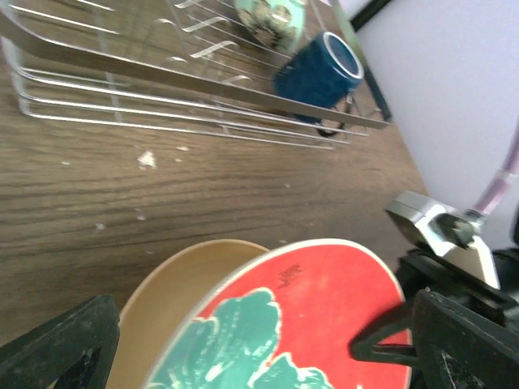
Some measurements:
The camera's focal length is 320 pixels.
- left/right shift for the small dark-blue mug: right by 7.4 cm
- the pale mint-green bowl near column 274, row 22 distance from fingertips: 43.7 cm
- TCP advance needed to reach the small dark-blue mug: 33.5 cm
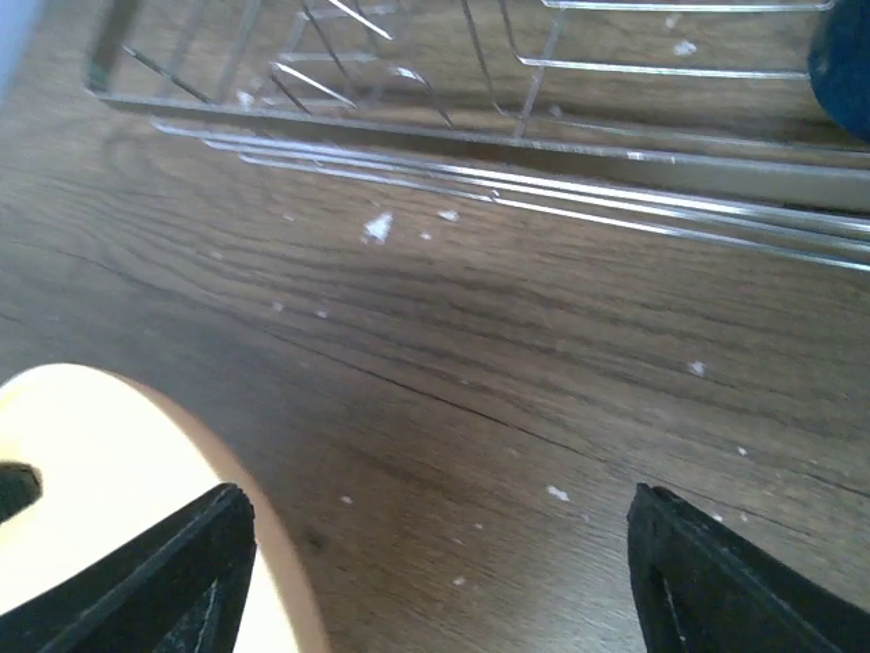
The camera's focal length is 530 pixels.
- left/right shift for the dish rack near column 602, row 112: right by 7.9 cm
- TCP advance needed to reach the dish rack: 20.9 cm
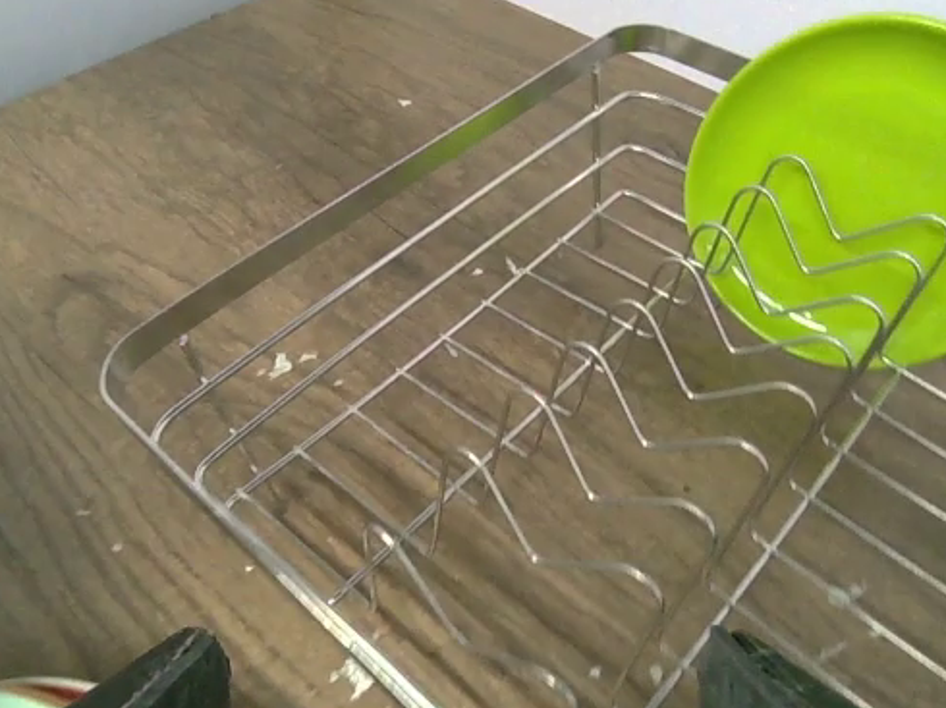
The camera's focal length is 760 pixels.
- left/right shift for the lime-green plate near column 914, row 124: right by 18.3 cm
- TCP advance needed to reach the lime-green plate: 25.5 cm
